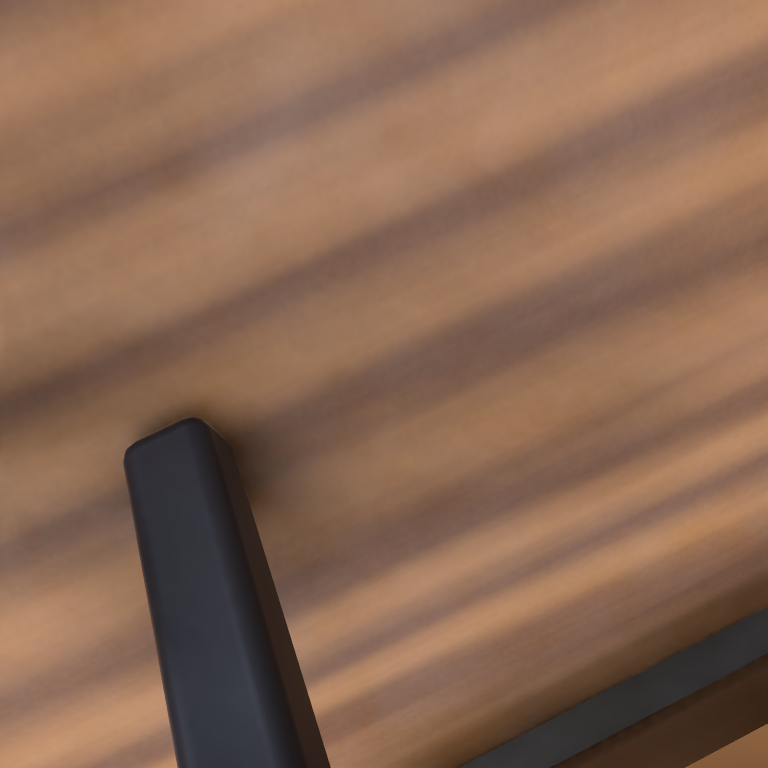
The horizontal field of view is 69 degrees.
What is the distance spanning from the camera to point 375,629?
0.176m

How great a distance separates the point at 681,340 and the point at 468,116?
90 millimetres

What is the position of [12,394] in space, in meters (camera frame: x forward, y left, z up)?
(0.129, 0.086, -0.002)

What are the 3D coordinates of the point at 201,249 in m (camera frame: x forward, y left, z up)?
(0.127, 0.042, 0.031)

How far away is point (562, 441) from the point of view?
166 mm

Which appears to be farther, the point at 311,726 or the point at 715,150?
the point at 715,150

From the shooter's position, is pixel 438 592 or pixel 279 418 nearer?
pixel 279 418

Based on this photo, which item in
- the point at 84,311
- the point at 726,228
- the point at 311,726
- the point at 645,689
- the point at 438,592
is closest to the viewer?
the point at 311,726

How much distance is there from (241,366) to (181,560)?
0.156ft

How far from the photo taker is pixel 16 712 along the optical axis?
0.159m

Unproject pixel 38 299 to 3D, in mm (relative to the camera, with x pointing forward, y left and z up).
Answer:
(123, 77, 19)

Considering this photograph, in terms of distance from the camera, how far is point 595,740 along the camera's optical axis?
29.5cm

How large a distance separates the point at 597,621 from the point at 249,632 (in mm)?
141

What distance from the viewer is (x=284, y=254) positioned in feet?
0.430

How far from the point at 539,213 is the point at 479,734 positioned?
0.599 feet

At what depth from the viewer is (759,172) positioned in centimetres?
15.0

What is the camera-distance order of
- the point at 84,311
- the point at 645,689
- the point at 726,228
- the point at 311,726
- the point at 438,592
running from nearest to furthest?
the point at 311,726
the point at 84,311
the point at 726,228
the point at 438,592
the point at 645,689

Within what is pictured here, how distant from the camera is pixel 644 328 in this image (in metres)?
0.159

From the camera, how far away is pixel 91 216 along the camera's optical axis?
12.0cm

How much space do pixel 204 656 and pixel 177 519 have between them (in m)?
0.028

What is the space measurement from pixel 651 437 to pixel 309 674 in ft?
0.430

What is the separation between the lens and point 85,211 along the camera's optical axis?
119 mm

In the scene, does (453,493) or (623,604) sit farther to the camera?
(623,604)
